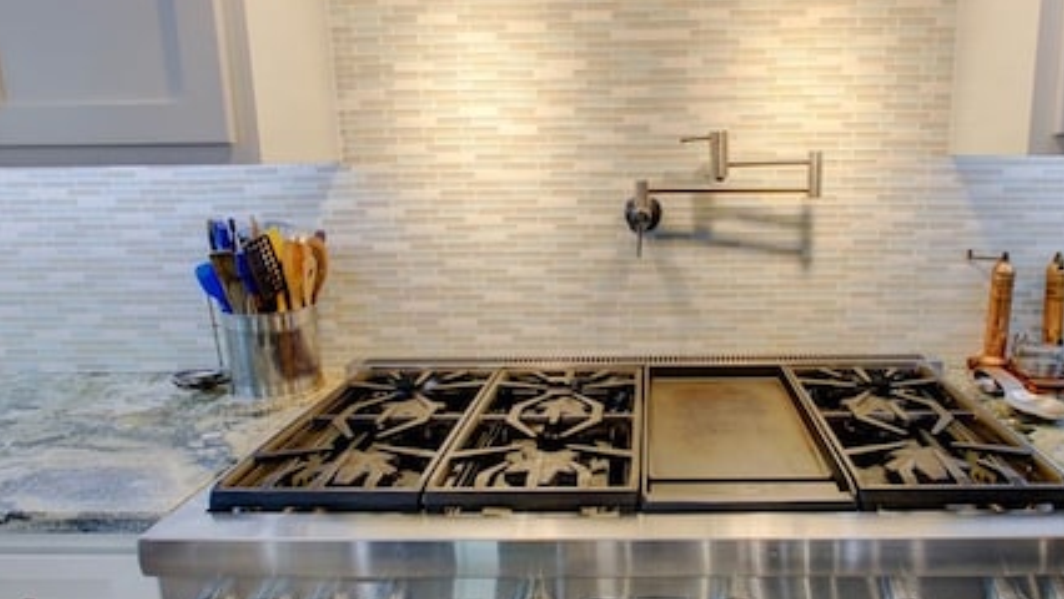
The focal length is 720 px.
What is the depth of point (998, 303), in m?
1.474
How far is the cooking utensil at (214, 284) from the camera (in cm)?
131.2
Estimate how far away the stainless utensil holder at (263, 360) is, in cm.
135.1
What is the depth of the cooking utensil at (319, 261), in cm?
139.6
